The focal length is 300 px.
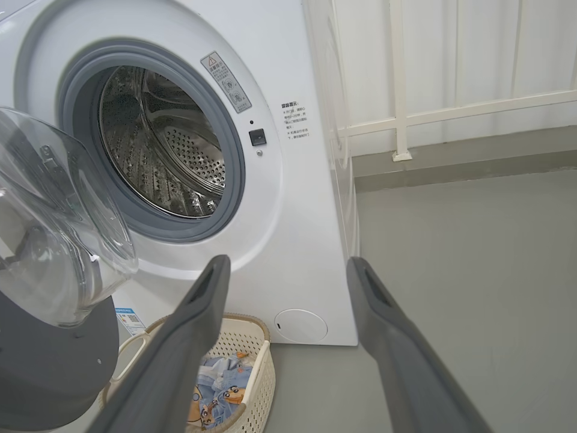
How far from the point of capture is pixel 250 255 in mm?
523

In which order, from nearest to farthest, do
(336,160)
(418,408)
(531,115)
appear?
(418,408), (336,160), (531,115)

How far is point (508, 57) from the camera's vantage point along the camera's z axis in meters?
0.984

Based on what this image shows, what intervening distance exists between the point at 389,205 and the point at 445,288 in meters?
0.425

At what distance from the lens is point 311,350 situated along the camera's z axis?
24.63 inches

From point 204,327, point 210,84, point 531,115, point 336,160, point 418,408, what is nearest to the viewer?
point 418,408

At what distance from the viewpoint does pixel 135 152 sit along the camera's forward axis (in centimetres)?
72.6

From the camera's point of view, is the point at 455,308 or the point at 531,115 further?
the point at 531,115

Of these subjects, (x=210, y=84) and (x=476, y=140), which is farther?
(x=476, y=140)

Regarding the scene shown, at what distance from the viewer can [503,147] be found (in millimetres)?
1100

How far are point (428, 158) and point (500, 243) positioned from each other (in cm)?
48.7

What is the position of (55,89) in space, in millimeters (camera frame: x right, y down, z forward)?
(-362, -198, 437)

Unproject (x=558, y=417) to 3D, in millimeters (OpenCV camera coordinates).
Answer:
(397, 296, 424)

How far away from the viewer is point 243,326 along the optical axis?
22.73 inches

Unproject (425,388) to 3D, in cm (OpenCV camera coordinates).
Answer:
(2.8, 3.6, 6.1)

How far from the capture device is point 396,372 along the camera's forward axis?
0.222ft

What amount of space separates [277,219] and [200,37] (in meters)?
0.267

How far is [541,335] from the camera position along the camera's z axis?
538mm

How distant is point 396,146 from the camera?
1.154 metres

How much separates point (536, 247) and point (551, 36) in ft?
2.385

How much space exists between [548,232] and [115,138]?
1.070 meters

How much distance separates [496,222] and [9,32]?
3.695 ft
